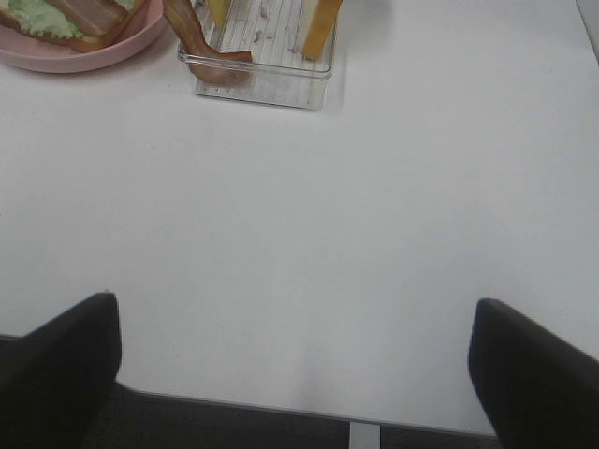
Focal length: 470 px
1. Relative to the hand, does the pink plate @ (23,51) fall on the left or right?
Left.
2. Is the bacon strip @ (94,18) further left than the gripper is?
Yep.
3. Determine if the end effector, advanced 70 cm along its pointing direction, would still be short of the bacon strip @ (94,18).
Nope.
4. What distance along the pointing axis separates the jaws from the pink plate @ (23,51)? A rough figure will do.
36 cm.
